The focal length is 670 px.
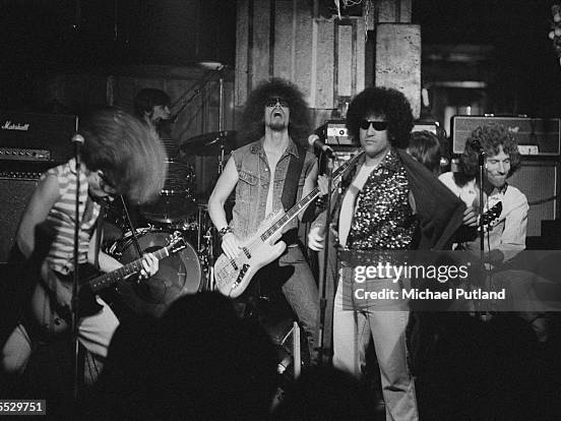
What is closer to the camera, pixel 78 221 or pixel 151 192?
pixel 78 221

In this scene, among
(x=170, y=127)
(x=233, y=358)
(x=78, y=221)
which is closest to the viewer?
(x=78, y=221)

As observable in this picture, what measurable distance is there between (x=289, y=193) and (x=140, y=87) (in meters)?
3.78

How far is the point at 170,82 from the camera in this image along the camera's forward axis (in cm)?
806

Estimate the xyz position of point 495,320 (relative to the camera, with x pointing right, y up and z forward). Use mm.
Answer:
(1669, -856, 5172)

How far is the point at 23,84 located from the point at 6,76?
0.81ft

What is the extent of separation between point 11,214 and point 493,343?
12.4 feet

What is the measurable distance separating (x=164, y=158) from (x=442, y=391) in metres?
2.95

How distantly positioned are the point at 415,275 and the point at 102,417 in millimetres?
2045

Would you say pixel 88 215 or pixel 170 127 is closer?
pixel 88 215

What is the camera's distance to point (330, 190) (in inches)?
148

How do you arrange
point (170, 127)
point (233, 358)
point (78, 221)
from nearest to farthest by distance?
point (78, 221)
point (233, 358)
point (170, 127)

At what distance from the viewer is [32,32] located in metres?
6.25

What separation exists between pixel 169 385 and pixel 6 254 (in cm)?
165

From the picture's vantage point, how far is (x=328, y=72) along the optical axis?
6379 mm

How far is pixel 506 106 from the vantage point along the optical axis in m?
9.74

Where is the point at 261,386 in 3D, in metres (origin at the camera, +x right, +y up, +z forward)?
(-0.13, -1.21, 4.58)

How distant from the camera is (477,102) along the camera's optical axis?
10.0 m

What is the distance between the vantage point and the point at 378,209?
148 inches

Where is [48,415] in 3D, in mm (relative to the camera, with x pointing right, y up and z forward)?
(-1367, -1205, 3946)

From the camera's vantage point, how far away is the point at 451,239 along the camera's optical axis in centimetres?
406

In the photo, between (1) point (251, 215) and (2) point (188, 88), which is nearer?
(1) point (251, 215)

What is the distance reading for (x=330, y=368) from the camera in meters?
3.89
